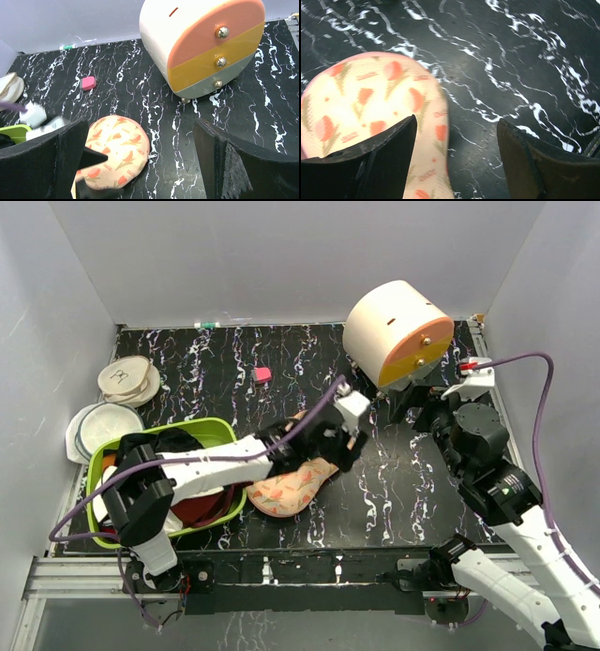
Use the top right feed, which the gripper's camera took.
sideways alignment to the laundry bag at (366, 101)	left: 0.105 m
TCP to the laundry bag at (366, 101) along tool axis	0.052 m
